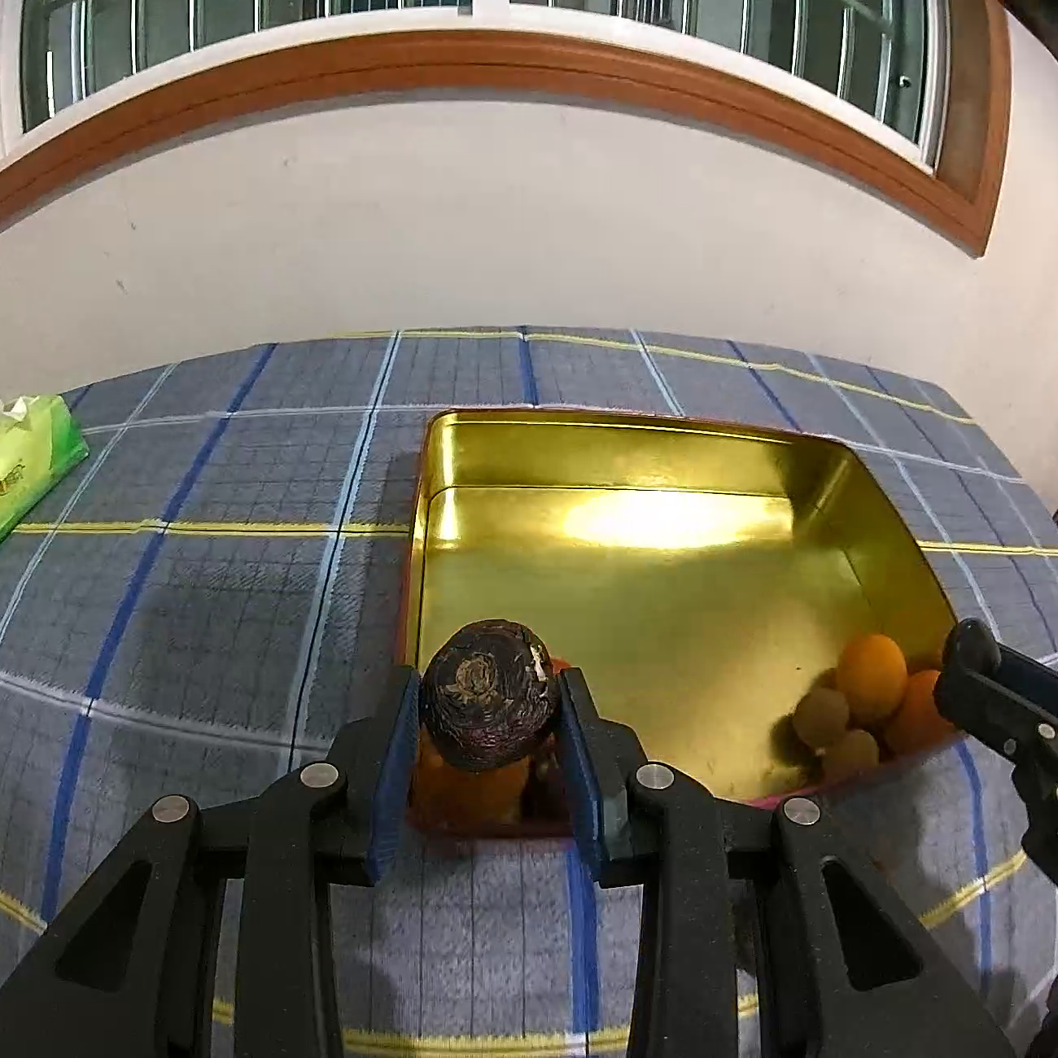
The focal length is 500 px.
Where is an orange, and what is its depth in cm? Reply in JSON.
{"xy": [872, 666], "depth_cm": 15.6}
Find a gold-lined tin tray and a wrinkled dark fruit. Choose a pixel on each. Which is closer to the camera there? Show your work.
Gold-lined tin tray: at (706, 567), depth ≈ 22.7 cm
Wrinkled dark fruit: at (488, 699), depth ≈ 10.6 cm
Depths: 10.6 < 22.7
Closer: wrinkled dark fruit
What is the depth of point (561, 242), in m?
0.446
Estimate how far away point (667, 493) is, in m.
0.259
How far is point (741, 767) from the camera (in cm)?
16.2
